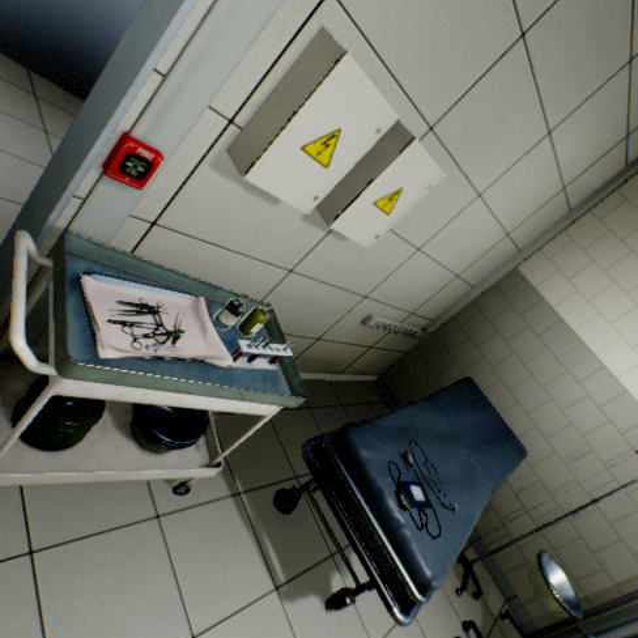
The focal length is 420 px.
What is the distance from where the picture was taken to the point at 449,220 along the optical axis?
2.62 meters

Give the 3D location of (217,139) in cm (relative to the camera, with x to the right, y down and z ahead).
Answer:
(-35, -62, 147)

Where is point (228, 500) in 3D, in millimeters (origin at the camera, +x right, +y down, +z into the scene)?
(-478, 964, 2236)

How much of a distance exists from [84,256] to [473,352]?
3487 mm

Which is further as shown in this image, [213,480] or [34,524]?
[213,480]

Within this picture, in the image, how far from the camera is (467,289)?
374cm

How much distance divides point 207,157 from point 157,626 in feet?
5.84

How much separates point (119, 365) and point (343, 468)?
1085mm

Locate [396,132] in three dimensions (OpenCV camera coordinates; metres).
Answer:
(0.32, -0.77, 1.72)

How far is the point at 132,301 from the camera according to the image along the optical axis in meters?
1.44

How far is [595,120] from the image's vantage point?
8.13 ft

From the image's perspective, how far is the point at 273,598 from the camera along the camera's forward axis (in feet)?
6.71

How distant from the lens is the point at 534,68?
1.89 metres

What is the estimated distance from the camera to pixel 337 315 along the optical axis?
2.96 meters

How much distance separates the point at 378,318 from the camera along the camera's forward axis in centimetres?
326

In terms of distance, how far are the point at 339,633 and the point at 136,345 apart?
1903 mm

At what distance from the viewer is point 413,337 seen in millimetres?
3961

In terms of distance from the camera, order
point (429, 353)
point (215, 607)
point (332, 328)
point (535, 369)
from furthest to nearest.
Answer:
point (429, 353), point (535, 369), point (332, 328), point (215, 607)

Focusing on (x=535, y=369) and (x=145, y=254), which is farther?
(x=535, y=369)

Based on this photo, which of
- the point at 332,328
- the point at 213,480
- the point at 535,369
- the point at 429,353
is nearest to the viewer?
the point at 213,480

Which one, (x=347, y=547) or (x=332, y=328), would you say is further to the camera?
(x=332, y=328)

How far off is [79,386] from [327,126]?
1116 mm

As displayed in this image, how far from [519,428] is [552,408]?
13.0 inches
